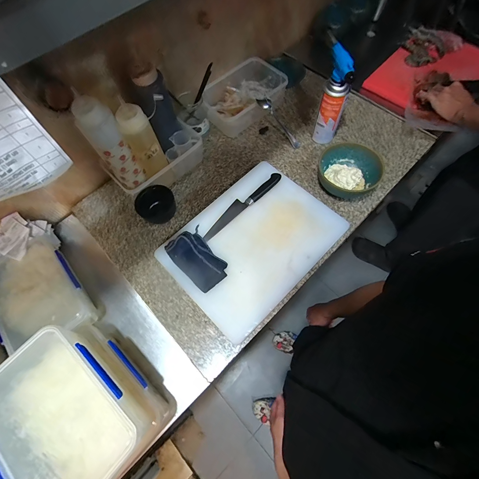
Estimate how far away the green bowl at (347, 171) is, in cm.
66.5
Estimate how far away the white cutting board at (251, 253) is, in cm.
62.5
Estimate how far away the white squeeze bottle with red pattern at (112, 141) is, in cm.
59.2
